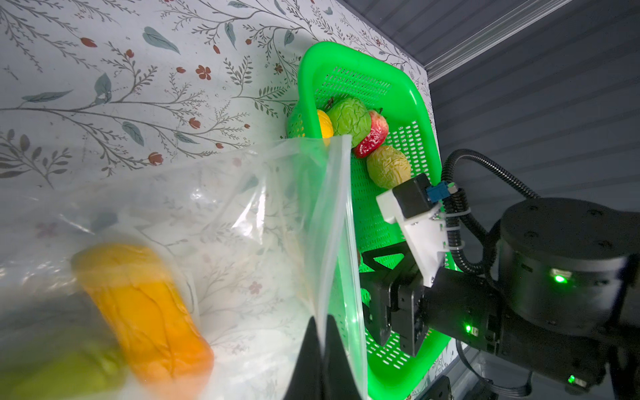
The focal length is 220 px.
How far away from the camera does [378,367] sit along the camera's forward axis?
0.258m

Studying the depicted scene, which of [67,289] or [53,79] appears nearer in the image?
[67,289]

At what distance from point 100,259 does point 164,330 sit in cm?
6.2

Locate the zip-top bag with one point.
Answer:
(242, 208)

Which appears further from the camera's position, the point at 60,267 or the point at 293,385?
the point at 60,267

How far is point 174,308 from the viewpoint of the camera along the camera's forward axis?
0.155m

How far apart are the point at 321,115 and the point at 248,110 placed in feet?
0.302

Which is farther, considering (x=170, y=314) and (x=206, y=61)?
(x=206, y=61)

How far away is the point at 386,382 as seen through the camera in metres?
0.235

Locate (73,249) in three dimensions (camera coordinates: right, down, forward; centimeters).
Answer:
(-17.5, 3.3, 15.9)

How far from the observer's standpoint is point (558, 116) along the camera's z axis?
49.7 centimetres

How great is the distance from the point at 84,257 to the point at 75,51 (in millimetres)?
167

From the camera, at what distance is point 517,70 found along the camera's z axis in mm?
556

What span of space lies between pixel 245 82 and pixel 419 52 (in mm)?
580

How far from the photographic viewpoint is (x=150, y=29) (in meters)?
0.229

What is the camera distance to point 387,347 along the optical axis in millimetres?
288

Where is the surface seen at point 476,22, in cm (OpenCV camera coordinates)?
(39.2, -41.6, 56.4)

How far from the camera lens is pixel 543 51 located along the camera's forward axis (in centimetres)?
52.0
